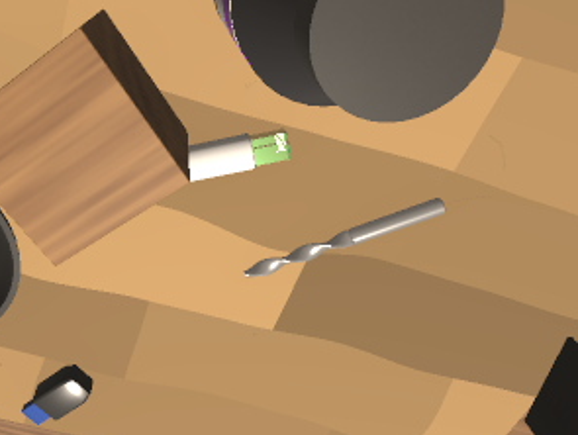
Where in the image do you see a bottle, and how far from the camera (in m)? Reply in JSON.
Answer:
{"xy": [361, 2], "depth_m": 0.091}

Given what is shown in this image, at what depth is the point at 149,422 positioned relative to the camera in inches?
11.91

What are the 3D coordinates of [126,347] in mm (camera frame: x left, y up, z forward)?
(87, -70, 277)

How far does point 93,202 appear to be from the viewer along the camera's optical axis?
177mm

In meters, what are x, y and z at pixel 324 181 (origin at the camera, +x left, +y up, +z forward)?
(-0.014, 0.016, 0.256)

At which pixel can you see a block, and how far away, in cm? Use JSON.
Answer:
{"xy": [75, 142], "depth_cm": 16.7}

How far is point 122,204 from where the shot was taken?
0.588 ft

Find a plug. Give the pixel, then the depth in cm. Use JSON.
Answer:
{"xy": [238, 153], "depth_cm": 22.8}

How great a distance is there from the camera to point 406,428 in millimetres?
335

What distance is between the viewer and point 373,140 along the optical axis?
0.252m

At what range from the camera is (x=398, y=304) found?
29.4cm

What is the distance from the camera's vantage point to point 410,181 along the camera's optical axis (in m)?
0.264

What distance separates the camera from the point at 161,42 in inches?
8.49
